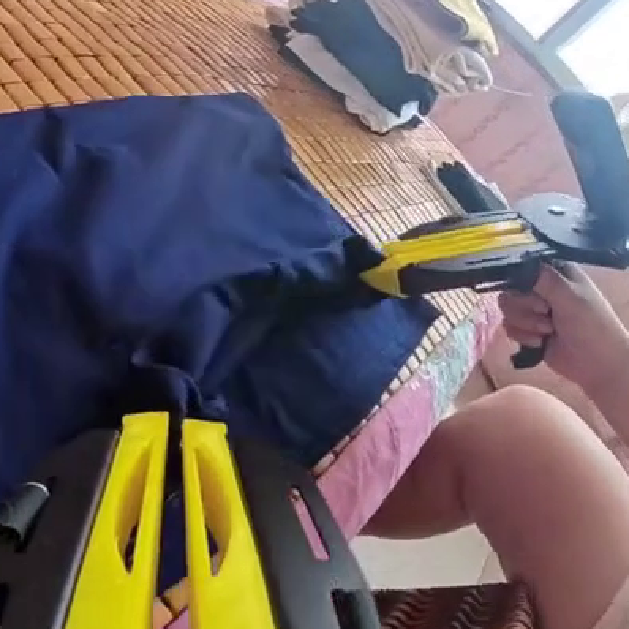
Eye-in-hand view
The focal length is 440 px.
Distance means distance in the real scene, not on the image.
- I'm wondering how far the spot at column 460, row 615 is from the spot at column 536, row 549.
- 12.8 cm
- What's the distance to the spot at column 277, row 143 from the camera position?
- 51.0 cm
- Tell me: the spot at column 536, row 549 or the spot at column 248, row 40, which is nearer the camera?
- The spot at column 536, row 549
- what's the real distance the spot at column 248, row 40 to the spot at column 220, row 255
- 70.1 cm
